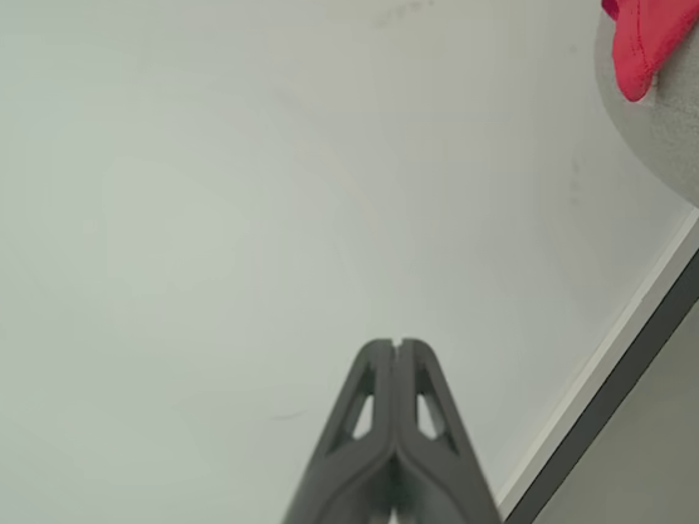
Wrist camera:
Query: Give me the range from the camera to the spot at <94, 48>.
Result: 527mm.
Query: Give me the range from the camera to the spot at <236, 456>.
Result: 692mm.
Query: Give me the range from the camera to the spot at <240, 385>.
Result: 658mm.
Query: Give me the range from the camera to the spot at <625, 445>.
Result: 684mm.
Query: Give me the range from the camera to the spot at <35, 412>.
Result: 657mm.
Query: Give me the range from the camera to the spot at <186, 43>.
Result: 529mm.
